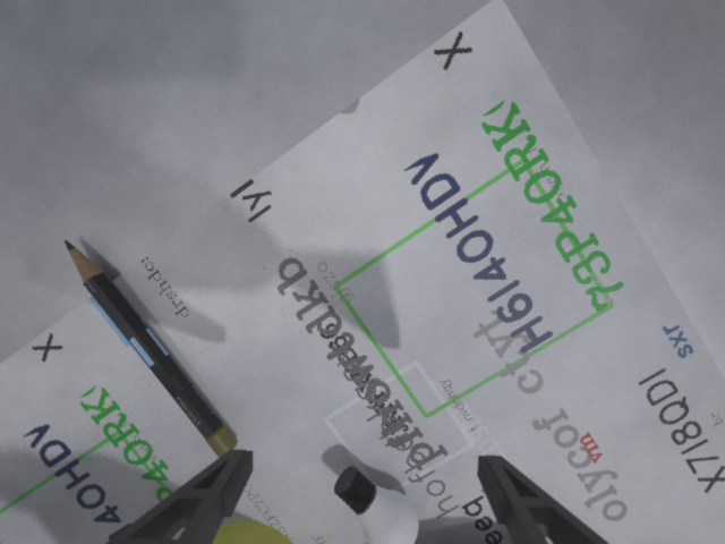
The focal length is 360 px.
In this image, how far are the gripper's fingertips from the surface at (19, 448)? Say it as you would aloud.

nineteen centimetres

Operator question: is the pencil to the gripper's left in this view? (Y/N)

Y

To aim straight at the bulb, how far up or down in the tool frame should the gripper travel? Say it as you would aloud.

down five centimetres

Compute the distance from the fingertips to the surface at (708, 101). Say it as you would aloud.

nineteen centimetres

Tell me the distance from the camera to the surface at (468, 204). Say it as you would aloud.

fifteen centimetres

